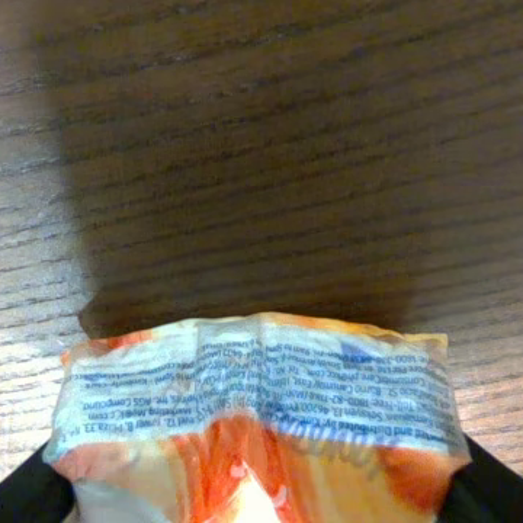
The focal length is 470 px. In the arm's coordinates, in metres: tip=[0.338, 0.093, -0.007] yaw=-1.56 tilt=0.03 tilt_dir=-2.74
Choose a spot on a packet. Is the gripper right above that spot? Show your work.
Packet: pixel (269, 416)
Going straight down, the gripper lands at: (240, 412)
Offset right in the picture ≈ 0.004 m
Offset up in the picture ≈ 0.024 m
Picture right, in the arm's axes = (cos(yaw), sin(yaw)) = (cos(-1.56), sin(-1.56)) = (0.011, -1.000)
Picture up, in the arm's axes = (-sin(yaw), cos(yaw)) = (1.000, 0.011)
Move = offset right · picture right + offset up · picture up = 0.004 · (0.011, -1.000) + 0.024 · (1.000, 0.011) = (0.024, -0.004) m
Target = tip + move = (0.338, 0.093) + (0.024, -0.004) = (0.362, 0.089) m
Length of the move = √(0.024² + (-0.004)²) = 0.024 m
Lined up (within 0.02 m)? 0.024 ≥ 0.02, so no
